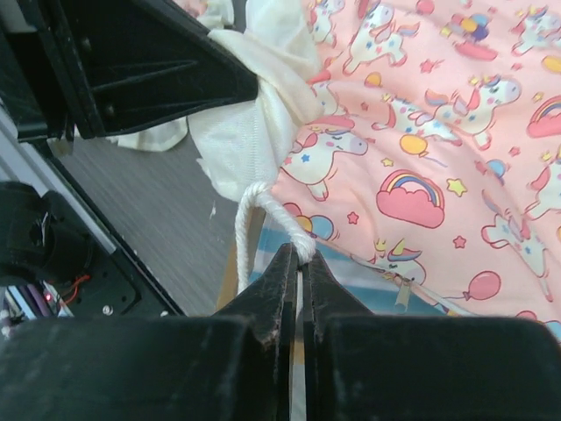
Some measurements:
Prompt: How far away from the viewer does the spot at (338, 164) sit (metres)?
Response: Somewhere near 0.187 metres.

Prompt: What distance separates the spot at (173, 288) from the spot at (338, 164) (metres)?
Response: It's about 0.308 metres.

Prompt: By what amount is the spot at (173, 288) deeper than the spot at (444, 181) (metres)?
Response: By about 0.249 metres.

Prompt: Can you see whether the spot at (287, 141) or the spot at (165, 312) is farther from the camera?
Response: The spot at (165, 312), it's more distant.

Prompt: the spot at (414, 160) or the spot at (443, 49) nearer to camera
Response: Looks like the spot at (414, 160).

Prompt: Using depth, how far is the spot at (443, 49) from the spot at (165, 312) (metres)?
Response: It's about 0.371 metres.

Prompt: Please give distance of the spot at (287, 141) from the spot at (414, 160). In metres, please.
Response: Somewhere around 0.066 metres.

